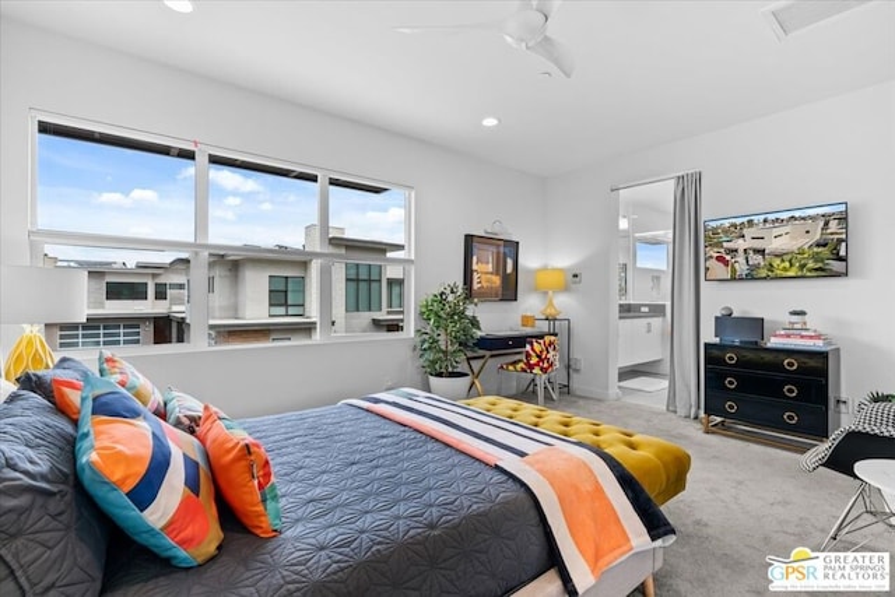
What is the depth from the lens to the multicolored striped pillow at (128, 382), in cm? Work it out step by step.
Edges: (98, 358), (164, 405)
Actual span across the view ≈ 28.0 cm
Apparent span = √((164 − 98)² + (405 − 358)²) = 81 px
Focal length ≈ 430 px
Depth = focal length × actual span / apparent span = 430 × 28.0 / 81 = 148.6 cm
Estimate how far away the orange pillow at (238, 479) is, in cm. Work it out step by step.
Edges: (212, 406), (265, 538)
Actual span across the view ≈ 37.3 cm
Apparent span = √((265 − 212)² + (538 − 406)²) = 142 px
Depth = focal length × actual span / apparent span = 430 × 37.3 / 142 = 113.0 cm
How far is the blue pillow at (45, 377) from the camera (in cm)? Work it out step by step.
Edges: (18, 388), (92, 371)
Actual span across the view ≈ 21.1 cm
Apparent span = √((92 − 18)² + (388 − 371)²) = 76 px
Depth = focal length × actual span / apparent span = 430 × 21.1 / 76 = 119.4 cm
